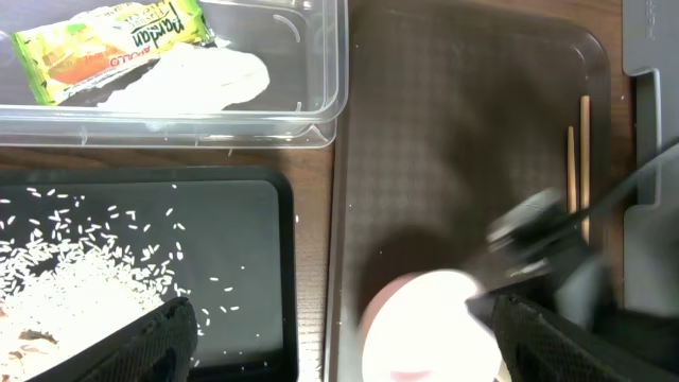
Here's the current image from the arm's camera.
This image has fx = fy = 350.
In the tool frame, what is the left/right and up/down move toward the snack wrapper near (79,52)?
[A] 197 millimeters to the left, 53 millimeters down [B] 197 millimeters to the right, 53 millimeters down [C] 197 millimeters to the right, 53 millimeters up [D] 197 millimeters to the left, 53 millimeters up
[D]
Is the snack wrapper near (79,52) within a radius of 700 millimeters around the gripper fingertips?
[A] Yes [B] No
[A]
